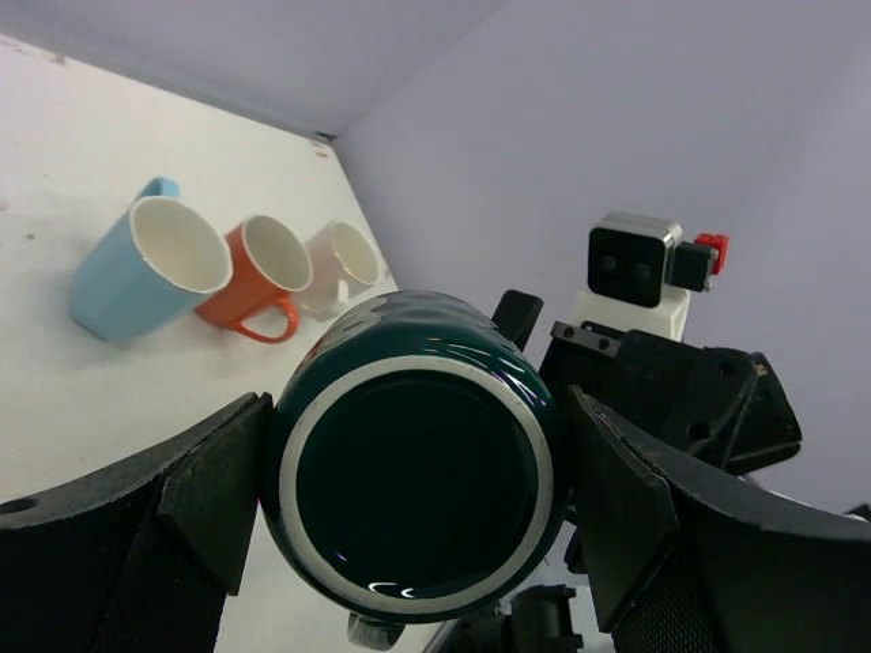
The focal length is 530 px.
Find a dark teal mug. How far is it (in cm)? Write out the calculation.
Position in the image: (413, 490)
Endpoints: (303, 576), (523, 356)
Apparent size = √((523 − 303)² + (576 − 356)²) = 311 px
Actual size ≈ 7.6 cm
Distance from the camera = focal length × actual size / apparent size = 530 × 7.6 / 311 = 13.0 cm
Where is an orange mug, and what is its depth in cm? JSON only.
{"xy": [252, 238], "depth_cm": 50.6}
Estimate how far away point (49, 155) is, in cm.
45.4
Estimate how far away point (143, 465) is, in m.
0.090
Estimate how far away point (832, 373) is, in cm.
68.6
